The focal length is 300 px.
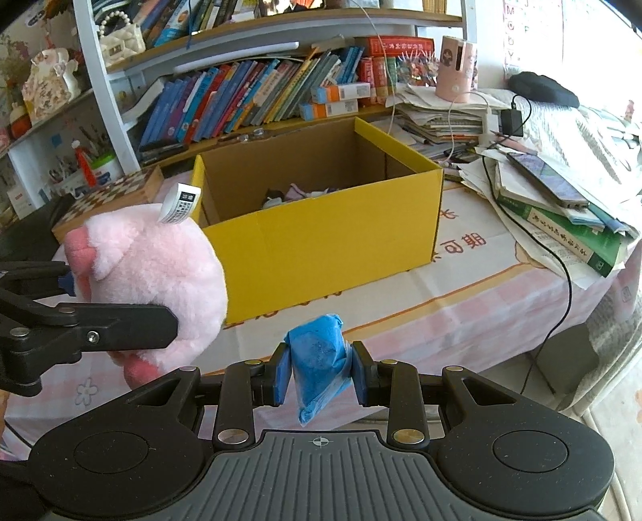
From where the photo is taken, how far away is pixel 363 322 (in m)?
0.284

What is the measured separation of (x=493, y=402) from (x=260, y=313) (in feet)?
0.844

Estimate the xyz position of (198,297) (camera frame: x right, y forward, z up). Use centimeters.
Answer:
(-5.2, 11.8, -0.8)

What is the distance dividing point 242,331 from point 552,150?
1267mm

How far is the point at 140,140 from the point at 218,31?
0.355 m

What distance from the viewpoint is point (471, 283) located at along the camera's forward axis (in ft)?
0.987

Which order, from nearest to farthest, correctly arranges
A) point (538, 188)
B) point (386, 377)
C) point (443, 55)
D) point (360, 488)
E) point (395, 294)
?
point (360, 488), point (386, 377), point (395, 294), point (538, 188), point (443, 55)

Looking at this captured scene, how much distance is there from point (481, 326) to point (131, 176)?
0.747 metres

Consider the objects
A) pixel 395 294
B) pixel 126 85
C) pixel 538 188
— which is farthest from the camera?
pixel 126 85

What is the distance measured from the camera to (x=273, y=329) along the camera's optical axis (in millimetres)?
290

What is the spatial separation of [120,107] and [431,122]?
30.92 inches

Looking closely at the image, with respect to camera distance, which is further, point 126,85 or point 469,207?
point 126,85

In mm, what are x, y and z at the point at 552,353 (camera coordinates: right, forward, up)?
(807, 798, -267)

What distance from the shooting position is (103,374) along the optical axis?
262 millimetres

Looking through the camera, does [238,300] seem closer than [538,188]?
Yes

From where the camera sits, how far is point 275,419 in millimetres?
269

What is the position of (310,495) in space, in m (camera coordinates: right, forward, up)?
(-0.002, 0.039, -0.035)

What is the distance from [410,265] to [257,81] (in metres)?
0.624

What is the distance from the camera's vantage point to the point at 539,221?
33.6 centimetres

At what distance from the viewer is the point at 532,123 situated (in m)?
0.824

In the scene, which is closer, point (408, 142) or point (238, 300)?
point (238, 300)

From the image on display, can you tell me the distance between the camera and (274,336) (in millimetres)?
284

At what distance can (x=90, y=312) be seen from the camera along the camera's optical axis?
0.083 metres
